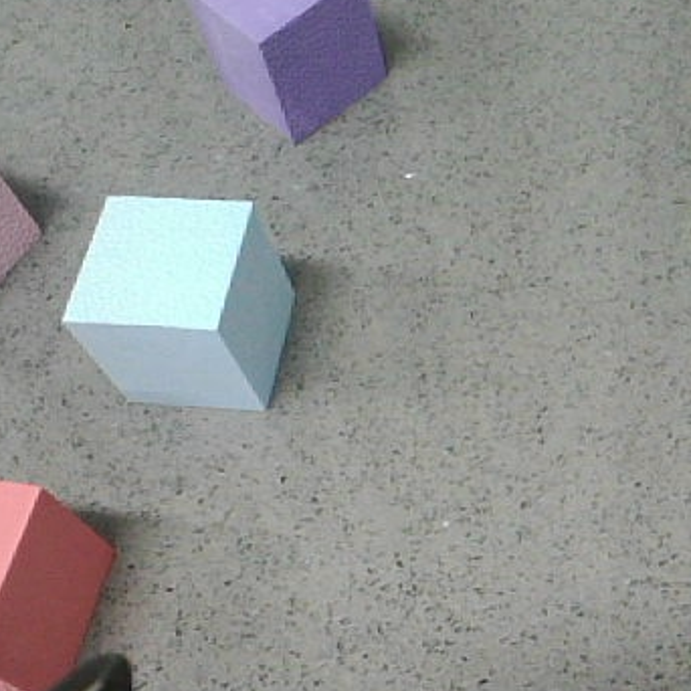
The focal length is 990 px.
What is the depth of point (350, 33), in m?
0.46
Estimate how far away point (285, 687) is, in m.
0.36
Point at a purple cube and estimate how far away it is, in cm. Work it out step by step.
Position in the image: (293, 47)
Edges: (217, 64), (384, 64)
Size in pixels = 384 - 217 = 167 px
Physical size ~ 7.9 cm
Depth = focal length * physical size / size in pixels = 990 * 7.9 / 167 = 46.8 cm
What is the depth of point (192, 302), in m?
0.36
